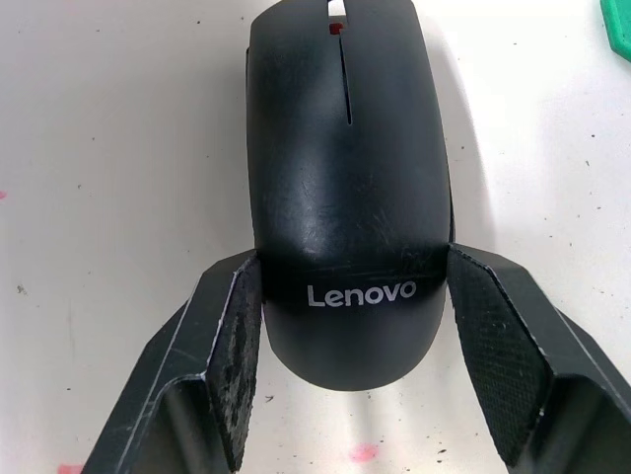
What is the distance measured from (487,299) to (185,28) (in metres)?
0.14

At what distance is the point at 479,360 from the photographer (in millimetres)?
79

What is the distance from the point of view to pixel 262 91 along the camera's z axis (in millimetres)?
104

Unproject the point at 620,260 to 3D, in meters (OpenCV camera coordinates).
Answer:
(0.103, 0.009, 0.129)

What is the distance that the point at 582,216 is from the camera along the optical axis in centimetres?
13.0

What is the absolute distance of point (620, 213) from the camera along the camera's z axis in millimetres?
130

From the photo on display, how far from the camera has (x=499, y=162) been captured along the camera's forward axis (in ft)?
0.44

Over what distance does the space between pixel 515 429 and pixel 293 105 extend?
8.3cm

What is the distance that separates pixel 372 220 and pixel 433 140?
30 millimetres

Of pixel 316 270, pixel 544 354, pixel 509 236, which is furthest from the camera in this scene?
pixel 509 236

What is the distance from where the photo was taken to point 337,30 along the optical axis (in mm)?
101

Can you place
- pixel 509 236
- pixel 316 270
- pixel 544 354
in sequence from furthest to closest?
pixel 509 236, pixel 316 270, pixel 544 354

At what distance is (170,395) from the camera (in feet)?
0.18

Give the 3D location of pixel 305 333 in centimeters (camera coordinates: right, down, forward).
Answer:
(-0.2, 2.4, 9.3)

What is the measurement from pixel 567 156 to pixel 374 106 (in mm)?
82

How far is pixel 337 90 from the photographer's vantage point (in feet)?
0.31

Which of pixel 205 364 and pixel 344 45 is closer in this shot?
pixel 205 364

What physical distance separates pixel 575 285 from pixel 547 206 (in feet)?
0.09

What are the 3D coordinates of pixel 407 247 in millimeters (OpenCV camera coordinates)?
(22, 3, 90)

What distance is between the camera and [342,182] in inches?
3.57

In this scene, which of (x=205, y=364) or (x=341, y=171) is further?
(x=341, y=171)

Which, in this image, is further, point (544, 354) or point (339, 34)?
point (339, 34)

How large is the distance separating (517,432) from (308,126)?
76 millimetres
